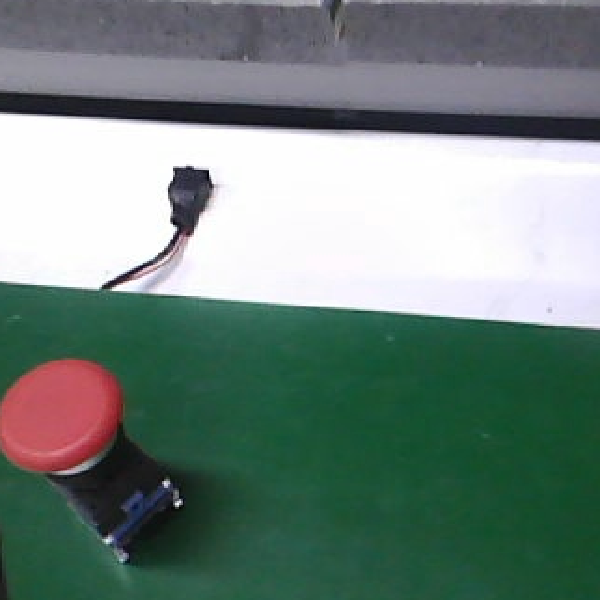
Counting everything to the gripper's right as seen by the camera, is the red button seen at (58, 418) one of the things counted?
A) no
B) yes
A
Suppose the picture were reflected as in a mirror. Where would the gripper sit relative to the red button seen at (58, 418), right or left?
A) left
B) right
A
